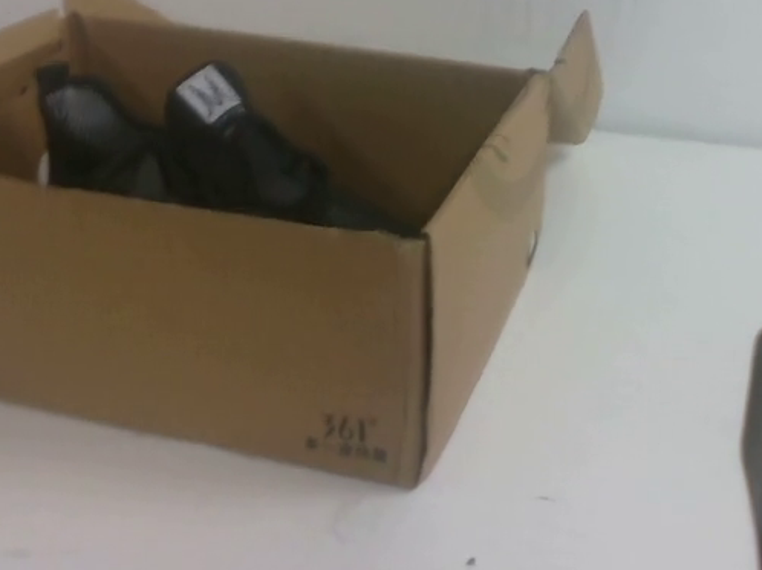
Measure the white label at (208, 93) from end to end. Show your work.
True size ≈ 2.7 cm
Endpoints: (193, 75), (224, 114)
Size in pixels = √((224 - 193)² + (114 - 75)²) = 50 px
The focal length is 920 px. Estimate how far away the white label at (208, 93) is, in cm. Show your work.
Distance from the camera = focal length · true size / size in pixels = 920 · 2.7 / 50 = 49.7 cm
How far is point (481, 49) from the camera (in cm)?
77.6
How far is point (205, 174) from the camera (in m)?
0.504
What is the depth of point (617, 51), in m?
0.744
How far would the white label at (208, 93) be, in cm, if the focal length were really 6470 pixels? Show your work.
Distance from the camera = focal length · true size / size in pixels = 6470 · 2.7 / 50 = 349.4 cm
